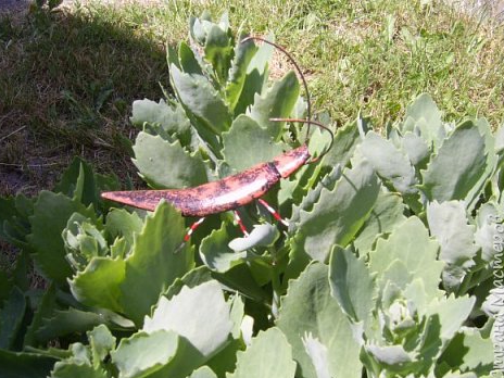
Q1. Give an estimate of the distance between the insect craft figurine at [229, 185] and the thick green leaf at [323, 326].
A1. Approximately 11.0 cm

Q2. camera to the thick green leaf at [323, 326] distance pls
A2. Approximately 70.6 cm

